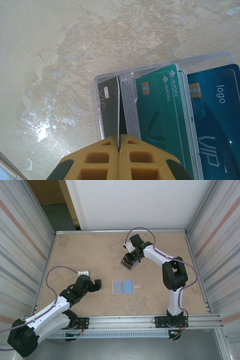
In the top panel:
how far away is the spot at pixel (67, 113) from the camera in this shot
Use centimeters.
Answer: ~17.7cm
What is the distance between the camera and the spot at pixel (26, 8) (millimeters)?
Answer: ~189mm
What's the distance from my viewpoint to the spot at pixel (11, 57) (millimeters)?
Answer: ~189mm
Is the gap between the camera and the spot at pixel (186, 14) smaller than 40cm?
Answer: yes
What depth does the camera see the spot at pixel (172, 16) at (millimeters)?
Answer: ~166mm
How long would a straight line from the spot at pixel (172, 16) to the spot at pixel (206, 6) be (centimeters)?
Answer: ~3.8cm
